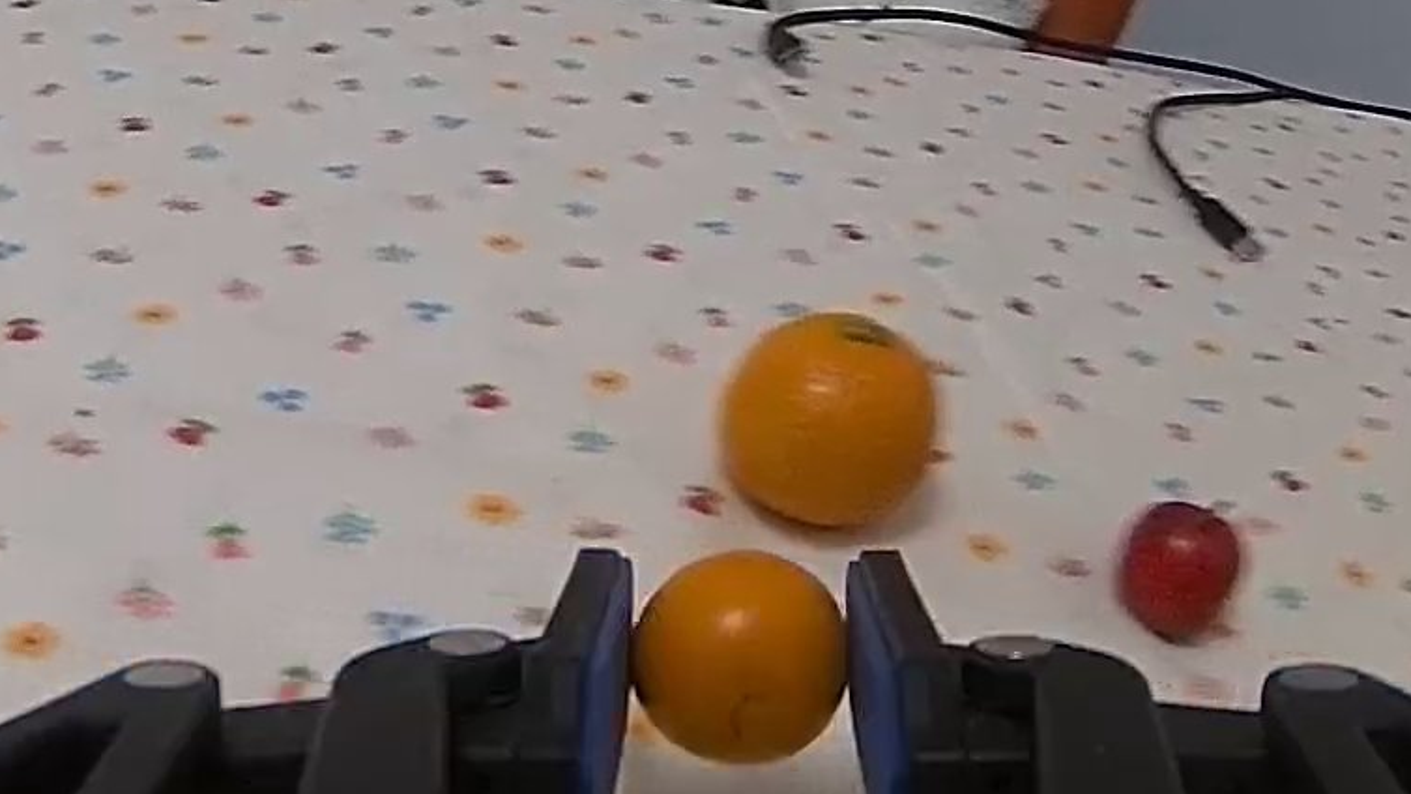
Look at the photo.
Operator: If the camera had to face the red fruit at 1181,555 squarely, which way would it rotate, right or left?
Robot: right
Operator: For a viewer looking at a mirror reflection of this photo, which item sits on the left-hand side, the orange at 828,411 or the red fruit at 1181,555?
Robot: the red fruit
